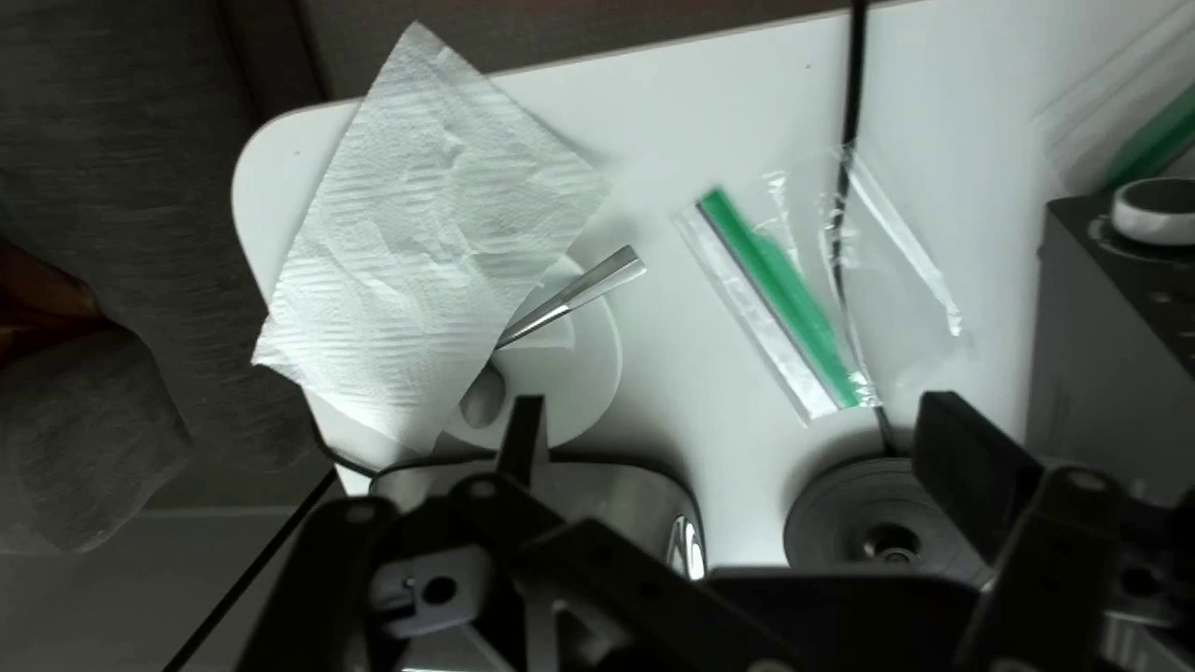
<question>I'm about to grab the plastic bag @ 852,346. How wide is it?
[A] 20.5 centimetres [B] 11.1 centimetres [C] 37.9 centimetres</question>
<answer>B</answer>
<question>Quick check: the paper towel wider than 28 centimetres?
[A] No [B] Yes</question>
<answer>A</answer>
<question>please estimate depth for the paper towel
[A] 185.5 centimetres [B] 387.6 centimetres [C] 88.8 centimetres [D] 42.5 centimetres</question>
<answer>D</answer>
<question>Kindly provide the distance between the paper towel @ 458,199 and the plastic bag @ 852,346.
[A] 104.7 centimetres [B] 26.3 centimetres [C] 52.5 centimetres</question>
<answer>B</answer>
